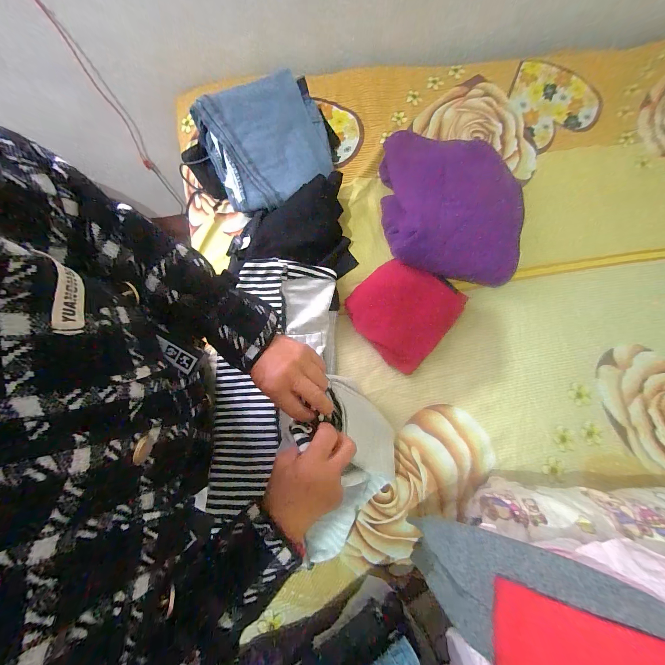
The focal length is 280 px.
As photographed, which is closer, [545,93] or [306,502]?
[306,502]

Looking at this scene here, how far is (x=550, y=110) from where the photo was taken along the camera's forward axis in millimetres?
670

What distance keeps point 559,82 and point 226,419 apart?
1076 millimetres

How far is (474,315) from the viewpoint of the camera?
58.2 centimetres

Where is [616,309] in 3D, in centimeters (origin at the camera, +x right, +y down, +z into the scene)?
(58.9, -4.7, 58.1)

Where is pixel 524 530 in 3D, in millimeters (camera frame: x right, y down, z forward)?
(262, 271, 382)

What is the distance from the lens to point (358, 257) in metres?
0.59

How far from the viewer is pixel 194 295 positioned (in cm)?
28.0

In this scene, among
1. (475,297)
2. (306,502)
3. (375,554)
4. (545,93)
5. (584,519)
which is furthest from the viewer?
(545,93)

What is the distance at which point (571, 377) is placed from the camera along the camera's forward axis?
55.3 cm

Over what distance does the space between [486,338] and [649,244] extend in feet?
1.42

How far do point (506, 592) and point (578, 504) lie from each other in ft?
0.67

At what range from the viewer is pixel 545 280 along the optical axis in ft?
1.96

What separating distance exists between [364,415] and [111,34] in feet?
3.12

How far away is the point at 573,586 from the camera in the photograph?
11.98 inches

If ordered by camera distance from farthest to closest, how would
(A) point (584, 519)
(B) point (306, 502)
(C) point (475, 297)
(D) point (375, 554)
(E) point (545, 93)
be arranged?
(E) point (545, 93) → (C) point (475, 297) → (D) point (375, 554) → (A) point (584, 519) → (B) point (306, 502)

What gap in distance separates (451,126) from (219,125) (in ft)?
1.75

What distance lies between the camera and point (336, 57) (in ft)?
2.23

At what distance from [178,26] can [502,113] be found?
75.3cm

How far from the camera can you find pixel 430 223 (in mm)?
527

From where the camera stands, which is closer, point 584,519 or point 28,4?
point 584,519

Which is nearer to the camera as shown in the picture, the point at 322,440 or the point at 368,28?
the point at 322,440

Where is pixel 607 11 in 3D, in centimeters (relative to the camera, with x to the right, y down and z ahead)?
(72.7, -85.0, 74.0)
